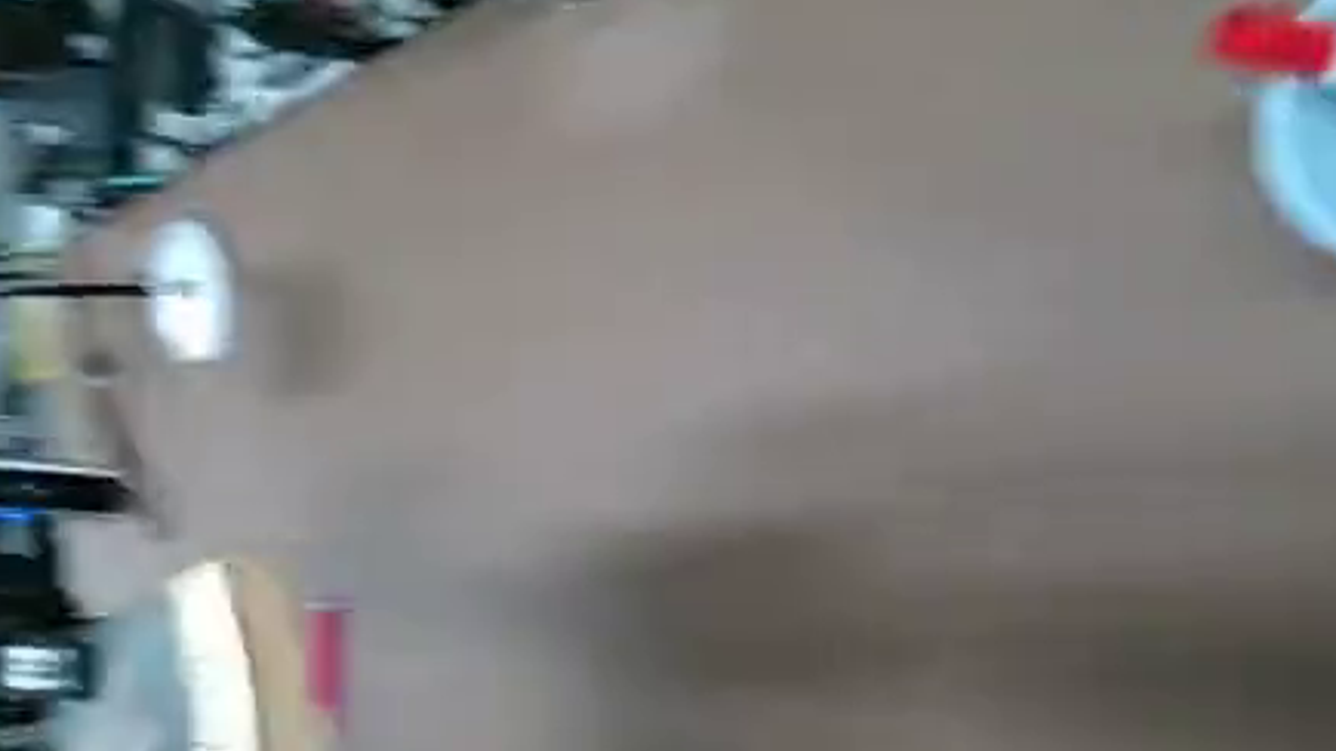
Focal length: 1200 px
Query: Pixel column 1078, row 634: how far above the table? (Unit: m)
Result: Relative to the table, the height of pixel column 1078, row 634 is 0.000 m.
